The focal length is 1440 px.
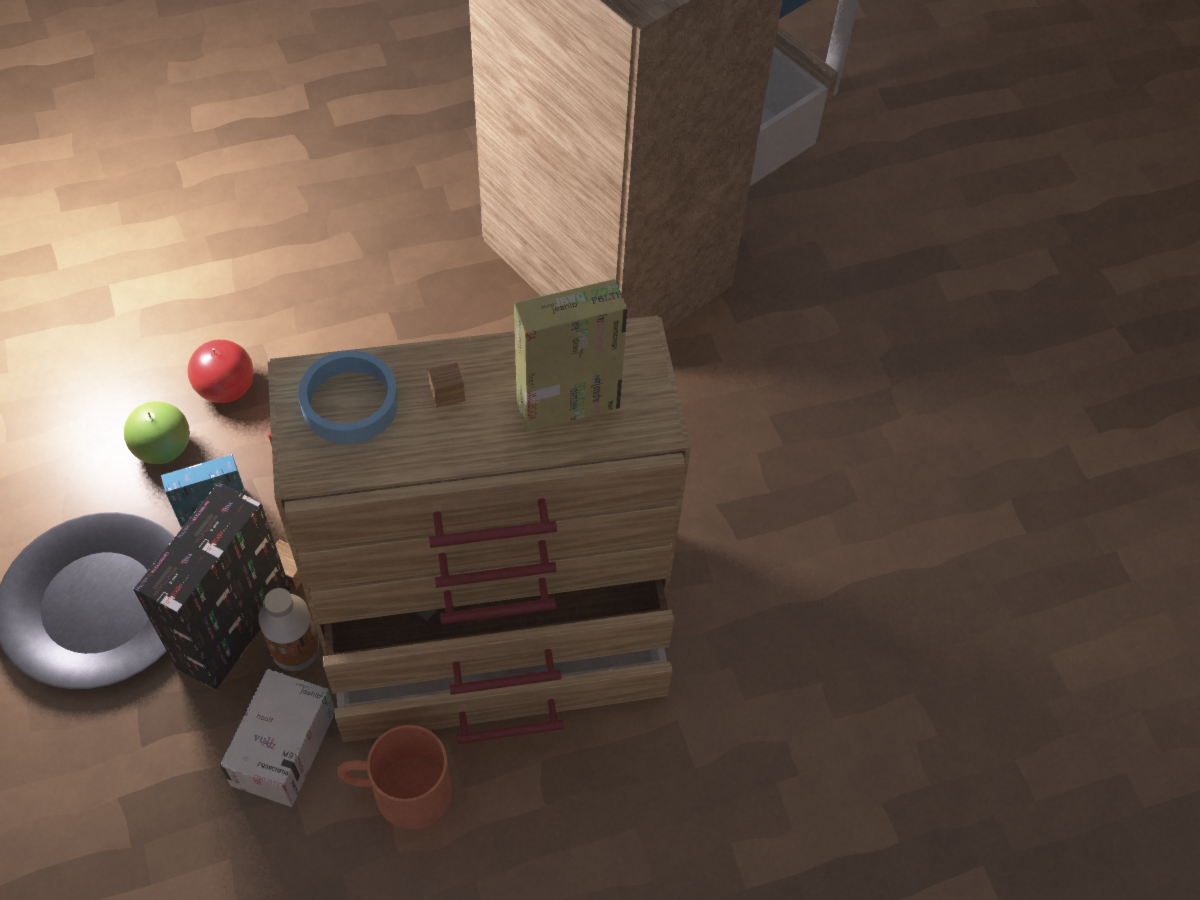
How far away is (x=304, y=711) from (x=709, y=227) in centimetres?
78.1

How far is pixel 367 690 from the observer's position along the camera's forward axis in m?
1.662

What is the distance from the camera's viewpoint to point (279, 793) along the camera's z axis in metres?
1.562

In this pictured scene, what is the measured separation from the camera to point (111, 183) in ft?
6.788

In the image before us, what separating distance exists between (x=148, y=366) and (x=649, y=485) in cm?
83.9

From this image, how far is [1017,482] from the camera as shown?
1.849 m

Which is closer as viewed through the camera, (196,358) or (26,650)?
(26,650)

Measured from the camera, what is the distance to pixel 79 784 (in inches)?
63.01

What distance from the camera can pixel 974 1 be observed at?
7.658ft

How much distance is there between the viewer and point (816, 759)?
164.3 cm

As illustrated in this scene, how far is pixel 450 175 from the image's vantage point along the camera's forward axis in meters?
2.098

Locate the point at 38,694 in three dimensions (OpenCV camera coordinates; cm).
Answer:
(-64.7, 28.2, 165.5)

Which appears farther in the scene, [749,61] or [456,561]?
[749,61]

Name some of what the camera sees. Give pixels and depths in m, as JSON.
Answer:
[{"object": "bottle", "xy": [288, 630], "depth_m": 1.601}, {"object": "box", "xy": [213, 585], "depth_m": 1.539}]

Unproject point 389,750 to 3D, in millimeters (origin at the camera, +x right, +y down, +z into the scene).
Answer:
(-232, 331, 1583)

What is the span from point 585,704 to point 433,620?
202 mm

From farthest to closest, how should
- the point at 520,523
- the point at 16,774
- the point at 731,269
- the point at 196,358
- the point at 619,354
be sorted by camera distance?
the point at 731,269
the point at 196,358
the point at 16,774
the point at 520,523
the point at 619,354

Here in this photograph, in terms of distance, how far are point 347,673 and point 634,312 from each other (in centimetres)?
61.4
